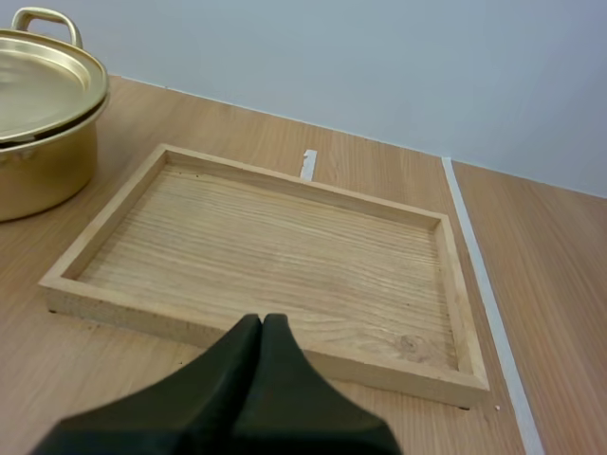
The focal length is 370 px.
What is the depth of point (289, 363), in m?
0.083
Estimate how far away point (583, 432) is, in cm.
22.8
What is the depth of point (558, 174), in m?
0.452
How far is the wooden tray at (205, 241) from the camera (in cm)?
24.5
